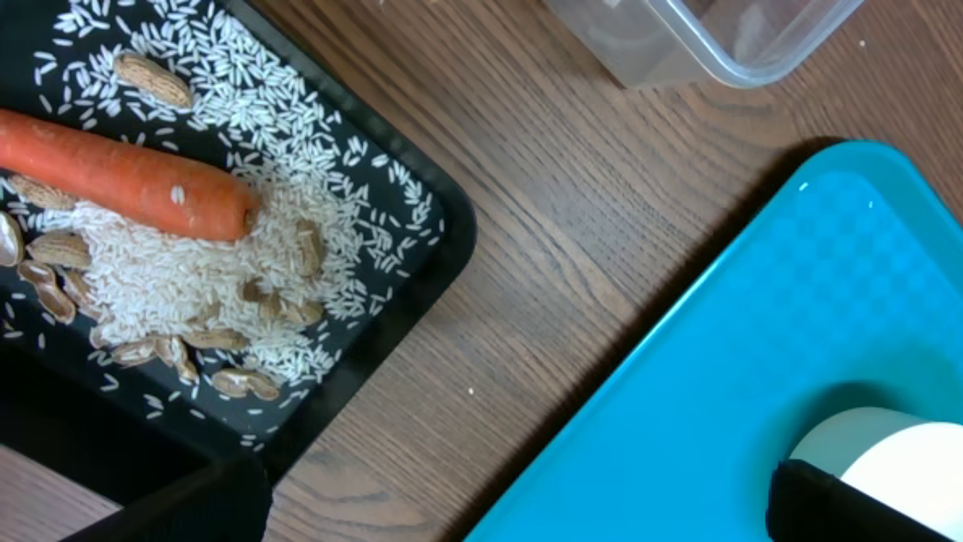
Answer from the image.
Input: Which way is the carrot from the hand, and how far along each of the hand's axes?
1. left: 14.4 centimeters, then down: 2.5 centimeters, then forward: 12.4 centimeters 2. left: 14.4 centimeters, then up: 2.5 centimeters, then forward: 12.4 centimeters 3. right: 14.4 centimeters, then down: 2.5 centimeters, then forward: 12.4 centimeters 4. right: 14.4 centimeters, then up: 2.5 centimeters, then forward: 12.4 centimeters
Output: 2. left: 14.4 centimeters, then up: 2.5 centimeters, then forward: 12.4 centimeters
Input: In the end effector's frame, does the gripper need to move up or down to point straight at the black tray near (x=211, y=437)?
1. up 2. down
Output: 2. down
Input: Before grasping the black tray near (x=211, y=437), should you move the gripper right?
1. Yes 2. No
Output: 2. No
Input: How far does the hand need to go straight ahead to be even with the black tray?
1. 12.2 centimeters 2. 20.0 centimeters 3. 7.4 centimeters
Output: 1. 12.2 centimeters
